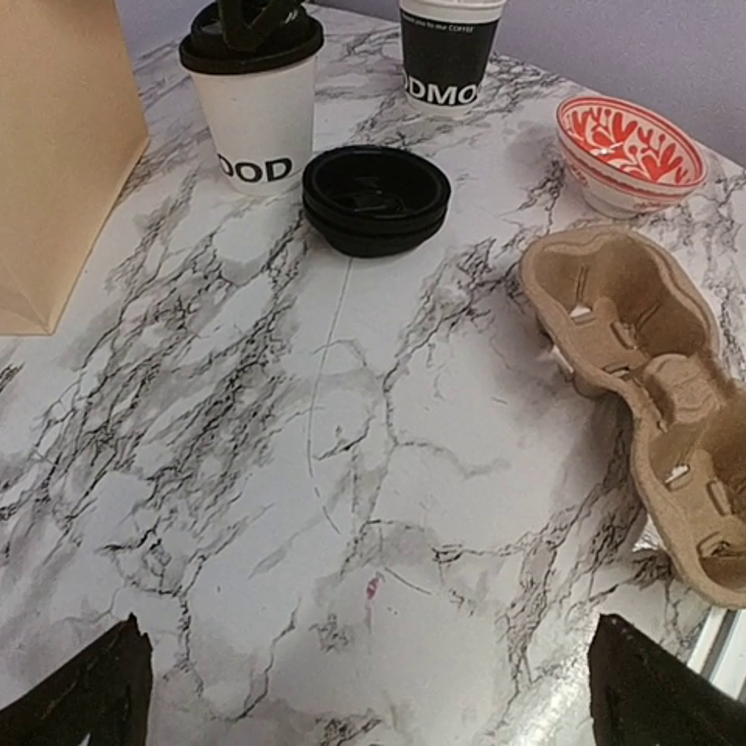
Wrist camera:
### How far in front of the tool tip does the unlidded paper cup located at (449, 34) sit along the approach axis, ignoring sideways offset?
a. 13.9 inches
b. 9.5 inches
a.

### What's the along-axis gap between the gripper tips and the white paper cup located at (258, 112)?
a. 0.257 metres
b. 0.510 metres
a.

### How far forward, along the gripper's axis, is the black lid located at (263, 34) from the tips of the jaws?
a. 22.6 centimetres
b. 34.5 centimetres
a.

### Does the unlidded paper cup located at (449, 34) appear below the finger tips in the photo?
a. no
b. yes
a.

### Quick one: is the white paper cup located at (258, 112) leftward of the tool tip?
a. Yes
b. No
a.

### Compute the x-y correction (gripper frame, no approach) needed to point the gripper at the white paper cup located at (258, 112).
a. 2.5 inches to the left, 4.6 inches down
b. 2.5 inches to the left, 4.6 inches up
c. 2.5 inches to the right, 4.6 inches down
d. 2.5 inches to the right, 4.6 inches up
b.

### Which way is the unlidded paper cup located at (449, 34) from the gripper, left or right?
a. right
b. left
a.

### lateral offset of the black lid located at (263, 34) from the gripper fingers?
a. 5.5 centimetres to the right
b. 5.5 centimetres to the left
b.

